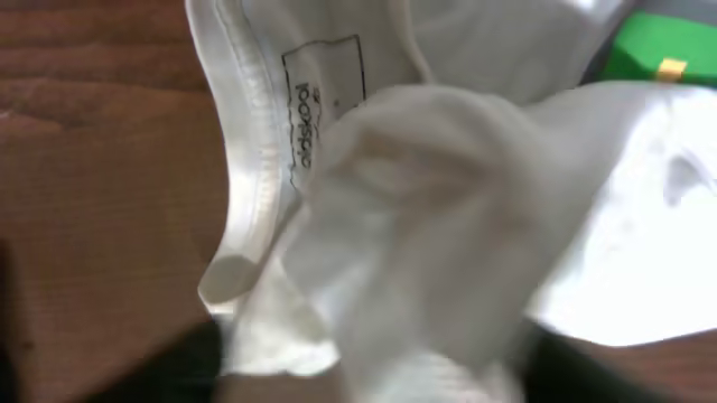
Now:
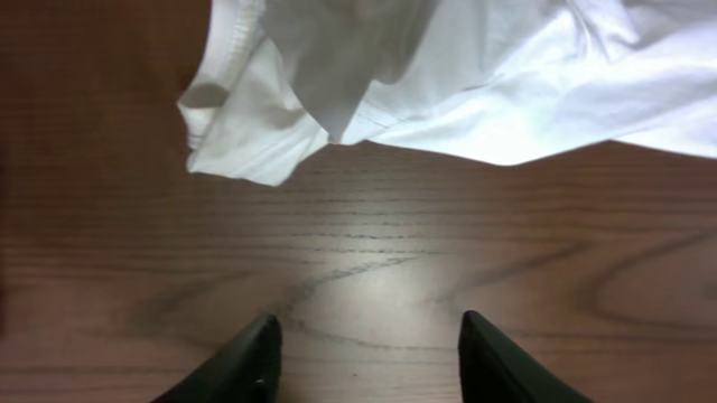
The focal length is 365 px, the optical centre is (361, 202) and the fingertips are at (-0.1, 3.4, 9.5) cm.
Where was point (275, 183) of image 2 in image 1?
[313, 370]
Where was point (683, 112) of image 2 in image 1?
out of view
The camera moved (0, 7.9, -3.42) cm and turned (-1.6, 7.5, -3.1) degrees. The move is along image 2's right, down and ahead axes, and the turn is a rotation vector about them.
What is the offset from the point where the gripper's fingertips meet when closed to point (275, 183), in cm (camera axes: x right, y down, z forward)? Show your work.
In image 1: (313, 370)
Lens distortion: small
Without the rotation = (313, 370) rotated by (1.6, -7.5, 3.1) degrees = (255, 358)
Shift in y = 358 - 183 = 175 px
Pixels from centre = 358 - 202 = 156 px
Depth = (focal length · move down - pixels from centre · move ahead) / shift = (365 · 7.9 - 156 · (-3.42)) / 175 = (2883.5 - (-533.52)) / 175 = 3417.02 / 175 = 19.5 cm
Right of the camera = (x - centre x) · depth / focal length = (275 - 361) · 19.5 / 365 = -4.6 cm
Down from the camera = (y - centre y) · depth / focal length = (183 - 202) · 19.5 / 365 = -1.0 cm
From the fingertips = (right, down, depth) - fingertips = (-4.6, -1.0, 19.5) - (-0.1, 3.4, 9.5) = (-4.5, -4.4, 10.0) cm
If I closed now, would that point be between the fingertips? no
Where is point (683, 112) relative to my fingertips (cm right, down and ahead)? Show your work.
In image 1: out of view, so can't triangulate
Depth ≈ 17.8 cm
Right of the camera ≈ 16.0 cm
Down from the camera ≈ -4.5 cm
From the fingertips = (right, down, depth) - fingertips = (16.0, -4.5, 17.8) - (-0.1, 3.4, 9.5) = (16.1, -7.9, 8.3) cm
If I closed now, would that point be between the fingertips? no
